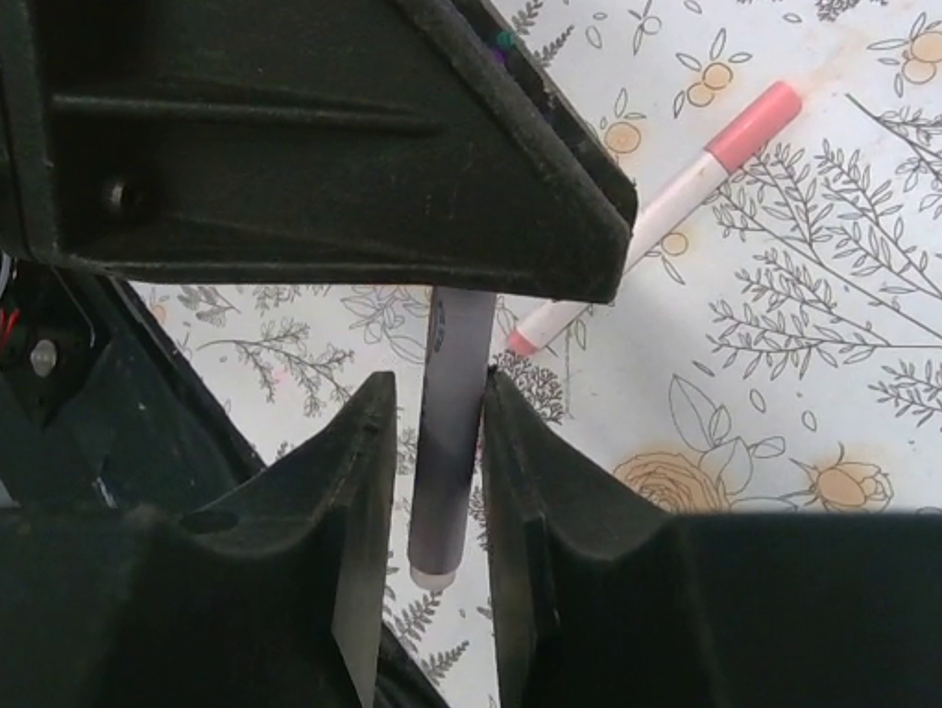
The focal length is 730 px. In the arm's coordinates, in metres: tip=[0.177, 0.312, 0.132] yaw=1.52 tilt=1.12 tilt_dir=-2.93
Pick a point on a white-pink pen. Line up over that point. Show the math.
White-pink pen: pixel (689, 198)
Spot straight below the gripper: (602, 405)
Gap right in the picture: about 0.034 m
Gap up in the picture: about 0.067 m
Picture right, in the arm's axes = (cos(yaw), sin(yaw)) = (cos(1.52), sin(1.52)) = (0.051, 0.999)
Picture up, in the arm's axes = (-sin(yaw), cos(yaw)) = (-0.999, 0.051)
Move = gap right * picture right + gap up * picture up = 0.034 * (0.051, 0.999) + 0.067 * (-0.999, 0.051) = (-0.065, 0.037) m
Goal = tip + move = (0.177, 0.312) + (-0.065, 0.037) = (0.112, 0.349) m
Length of the move = sqrt((-0.065)^2 + 0.037^2) = 0.075 m
Lined up to begin with (within 0.02 m)? 0.075 >= 0.02, so no
